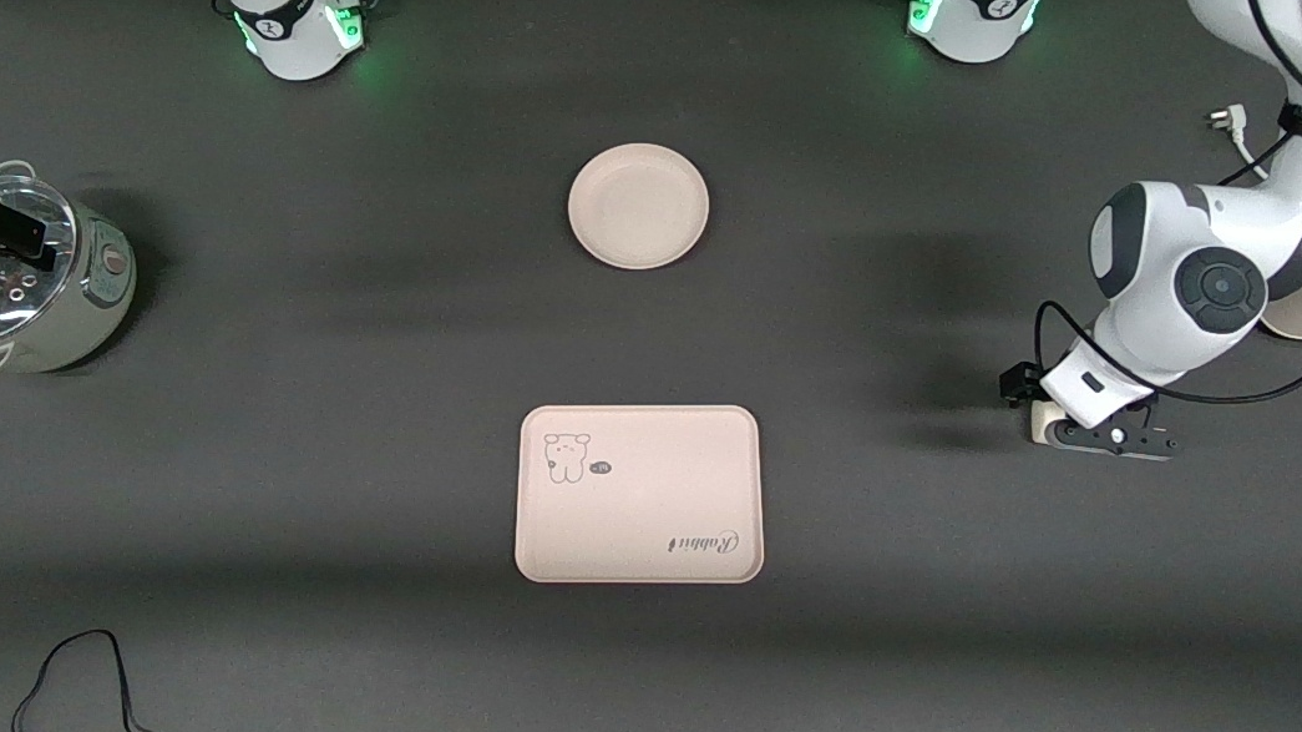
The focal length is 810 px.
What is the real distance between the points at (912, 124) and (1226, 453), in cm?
58.3
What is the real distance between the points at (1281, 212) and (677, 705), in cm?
77.2
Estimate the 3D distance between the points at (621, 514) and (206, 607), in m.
0.522
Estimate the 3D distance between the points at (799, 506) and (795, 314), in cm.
25.4
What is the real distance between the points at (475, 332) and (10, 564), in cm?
64.9
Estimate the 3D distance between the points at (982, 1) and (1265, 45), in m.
0.550
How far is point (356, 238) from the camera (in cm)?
116.8
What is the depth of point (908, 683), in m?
0.937
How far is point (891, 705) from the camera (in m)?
0.928
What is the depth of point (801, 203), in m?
1.157
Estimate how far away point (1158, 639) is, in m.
0.939
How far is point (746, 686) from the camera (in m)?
0.945
